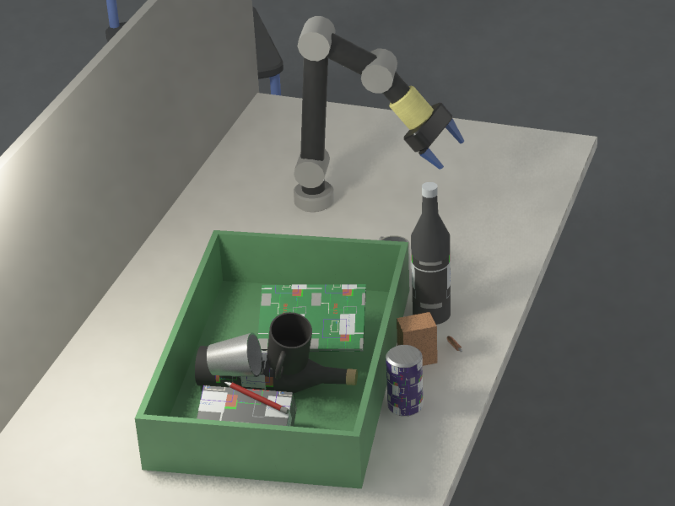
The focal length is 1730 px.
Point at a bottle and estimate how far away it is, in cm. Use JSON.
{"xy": [430, 260], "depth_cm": 333.1}
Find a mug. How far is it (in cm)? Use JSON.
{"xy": [288, 343], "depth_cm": 323.3}
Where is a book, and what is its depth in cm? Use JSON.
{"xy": [322, 311], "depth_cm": 329.2}
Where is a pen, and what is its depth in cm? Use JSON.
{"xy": [258, 397], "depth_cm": 310.0}
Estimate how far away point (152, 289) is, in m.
3.561
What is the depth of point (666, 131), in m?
5.215
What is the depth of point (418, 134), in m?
3.615
